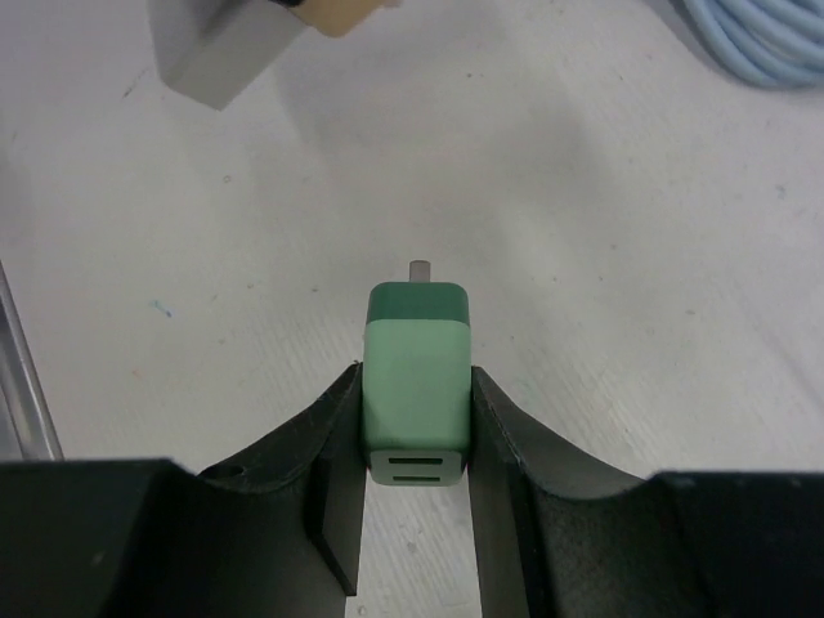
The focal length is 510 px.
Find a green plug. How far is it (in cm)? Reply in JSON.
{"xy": [416, 341], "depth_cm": 12.2}
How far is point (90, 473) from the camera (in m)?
0.034
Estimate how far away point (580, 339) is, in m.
0.230
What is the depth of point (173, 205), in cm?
28.4
